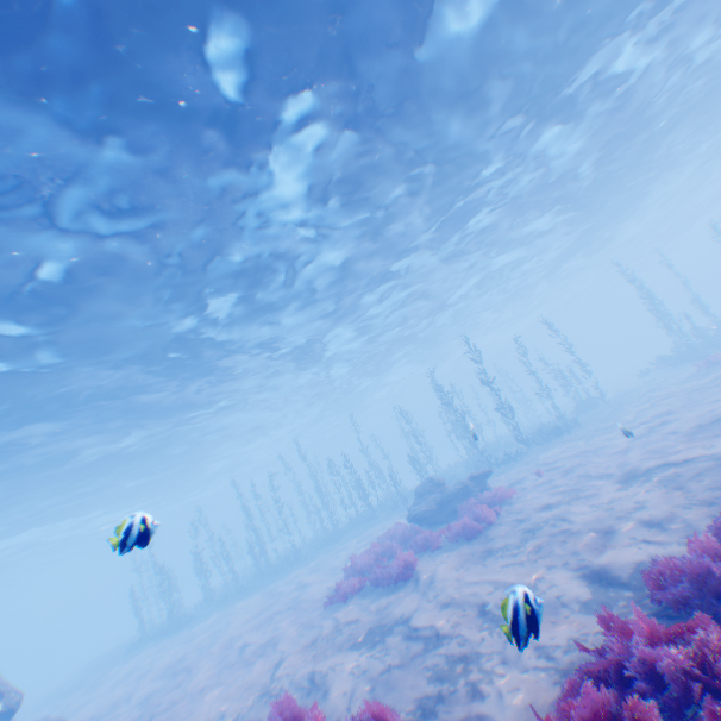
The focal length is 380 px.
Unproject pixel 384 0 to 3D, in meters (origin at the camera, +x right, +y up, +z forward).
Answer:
(0.59, 8.74, 9.03)

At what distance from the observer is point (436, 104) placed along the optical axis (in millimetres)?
12598

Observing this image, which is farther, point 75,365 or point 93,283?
point 75,365

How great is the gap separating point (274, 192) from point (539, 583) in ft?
42.7

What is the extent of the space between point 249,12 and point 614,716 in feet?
41.2

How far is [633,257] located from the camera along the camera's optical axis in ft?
177

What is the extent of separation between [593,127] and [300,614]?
2488 cm

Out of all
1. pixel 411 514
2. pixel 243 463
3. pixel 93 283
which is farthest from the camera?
pixel 243 463

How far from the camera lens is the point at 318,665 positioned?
8588 millimetres

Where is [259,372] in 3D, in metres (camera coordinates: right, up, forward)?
(-7.17, -0.85, 27.23)

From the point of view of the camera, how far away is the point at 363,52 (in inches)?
391

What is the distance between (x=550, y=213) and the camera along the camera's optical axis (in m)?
25.5

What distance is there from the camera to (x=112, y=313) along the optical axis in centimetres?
1461

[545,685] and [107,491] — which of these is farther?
[107,491]

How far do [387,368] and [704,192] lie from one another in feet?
126

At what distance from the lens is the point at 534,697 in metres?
4.56

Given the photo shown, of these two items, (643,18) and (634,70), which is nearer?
(643,18)

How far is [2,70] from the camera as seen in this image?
23.4 ft

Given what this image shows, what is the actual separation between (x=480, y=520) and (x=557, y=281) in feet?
133

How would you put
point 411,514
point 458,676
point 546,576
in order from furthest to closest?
point 411,514 → point 546,576 → point 458,676

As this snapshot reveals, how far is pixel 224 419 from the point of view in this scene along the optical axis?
1305 inches

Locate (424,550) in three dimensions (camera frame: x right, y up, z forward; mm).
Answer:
(2145, -6370, 12959)

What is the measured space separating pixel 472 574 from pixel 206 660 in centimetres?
1107
